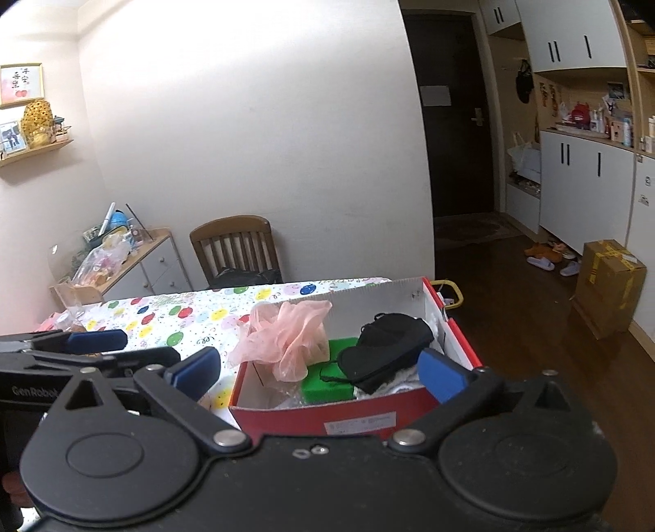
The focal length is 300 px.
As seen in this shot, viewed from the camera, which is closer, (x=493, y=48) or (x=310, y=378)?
(x=310, y=378)

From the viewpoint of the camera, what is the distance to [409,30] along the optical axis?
1965 millimetres

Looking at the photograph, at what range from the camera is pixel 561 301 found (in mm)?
1434

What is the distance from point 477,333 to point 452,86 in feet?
7.356

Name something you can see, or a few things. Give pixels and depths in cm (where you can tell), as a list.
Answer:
- mask (389,344): 35.5 cm
- yellow-rimmed bin (450,291): 140.7 cm
- wooden chair (236,250): 142.6 cm
- cluttered cabinet (139,262): 114.9 cm
- box (328,413): 29.1 cm
- cardboard carton (606,282)

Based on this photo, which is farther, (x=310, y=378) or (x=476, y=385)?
(x=310, y=378)

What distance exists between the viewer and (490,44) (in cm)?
181.2

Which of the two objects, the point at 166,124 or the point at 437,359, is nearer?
the point at 437,359

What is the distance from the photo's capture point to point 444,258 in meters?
2.159

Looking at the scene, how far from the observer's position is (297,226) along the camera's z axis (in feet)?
4.509

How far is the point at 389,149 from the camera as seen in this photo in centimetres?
118.1

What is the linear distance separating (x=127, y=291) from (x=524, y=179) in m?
3.020

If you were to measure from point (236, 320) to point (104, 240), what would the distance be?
90.6 cm

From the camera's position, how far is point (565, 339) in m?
1.189

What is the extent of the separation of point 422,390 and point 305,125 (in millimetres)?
1168

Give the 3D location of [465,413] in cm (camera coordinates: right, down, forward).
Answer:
(3.6, 3.3, 6.5)

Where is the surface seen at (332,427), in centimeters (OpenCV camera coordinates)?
(1.2, 16.1, 30.6)

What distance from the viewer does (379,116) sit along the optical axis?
1117mm
